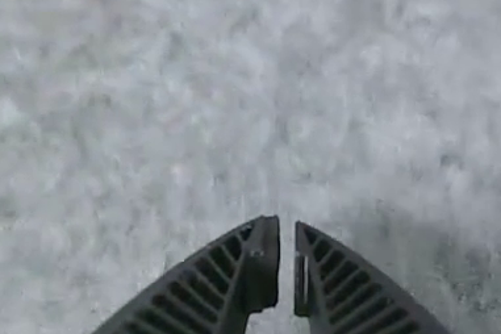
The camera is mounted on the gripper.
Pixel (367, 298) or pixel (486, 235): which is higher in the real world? Pixel (367, 298) is higher.
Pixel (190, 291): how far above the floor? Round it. Its height is 7 cm.
